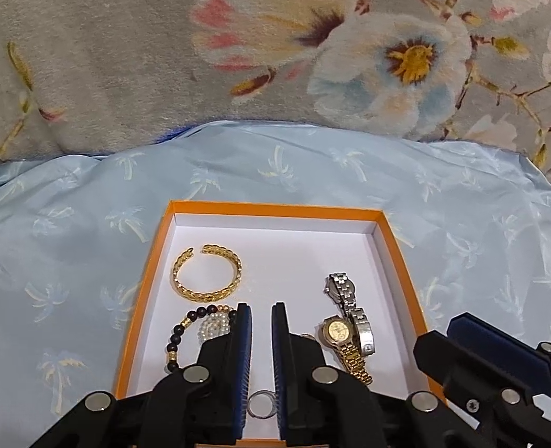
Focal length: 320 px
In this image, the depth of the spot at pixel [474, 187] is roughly 14.6 inches.
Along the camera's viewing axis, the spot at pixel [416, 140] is 17.2 inches out.
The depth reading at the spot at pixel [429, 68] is 13.4 inches.
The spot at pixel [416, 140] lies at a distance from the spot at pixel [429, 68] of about 4.8 inches.
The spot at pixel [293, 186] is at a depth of 13.0 inches.
